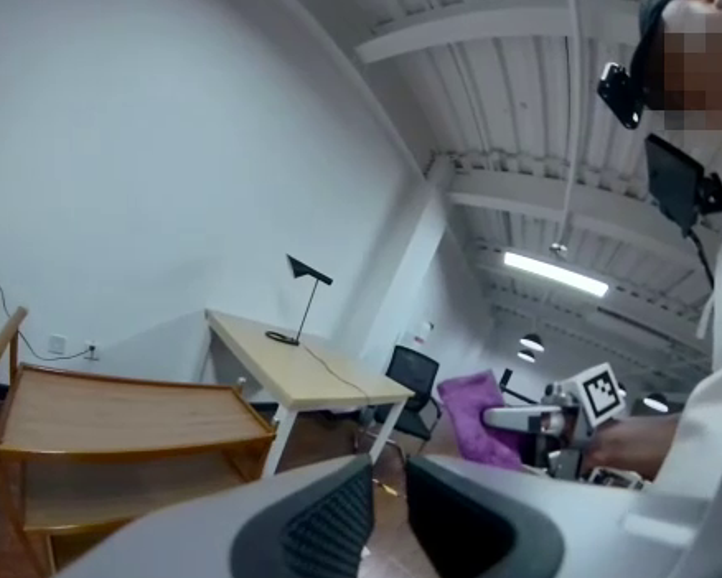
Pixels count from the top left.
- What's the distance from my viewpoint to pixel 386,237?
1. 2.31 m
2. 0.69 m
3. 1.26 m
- 1
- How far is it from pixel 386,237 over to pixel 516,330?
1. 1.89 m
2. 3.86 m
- 2
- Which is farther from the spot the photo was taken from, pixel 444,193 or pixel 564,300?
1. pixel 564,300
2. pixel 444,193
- 1
